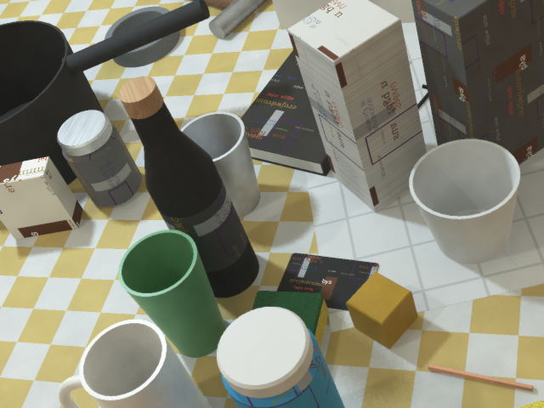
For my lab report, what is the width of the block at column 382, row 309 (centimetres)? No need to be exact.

5

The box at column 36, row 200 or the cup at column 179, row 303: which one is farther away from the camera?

box

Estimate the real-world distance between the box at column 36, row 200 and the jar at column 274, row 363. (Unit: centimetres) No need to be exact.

42

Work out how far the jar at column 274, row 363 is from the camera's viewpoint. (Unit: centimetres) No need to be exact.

54

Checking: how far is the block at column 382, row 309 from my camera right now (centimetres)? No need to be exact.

68

